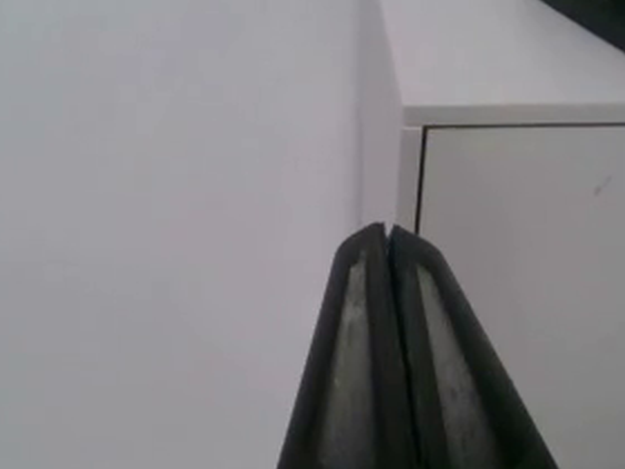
Measured from the camera, is the spot at (568,257) farther than the spot at (322,242)? Return a boolean.

False

Measured from the camera, is the spot at (90,383) farther than the spot at (572,199)? Return a boolean.

True

Measured from the camera, is the spot at (181,161) farther than the spot at (172,461)? Return a boolean.

False

Between the spot at (572,199) and the spot at (181,161), what's the distance? Answer in cm. Number only.

35.7

Is it more than 90 centimeters from the camera to the spot at (284,204)? Return a boolean.

False

What distance is there between the spot at (568,257) and the spot at (90,383)? Answer in cm. Number only.

55.3

Please compute the straight-line distance between the spot at (322,242) and the spot at (284,204). Answer in cm. Number only.

5.0

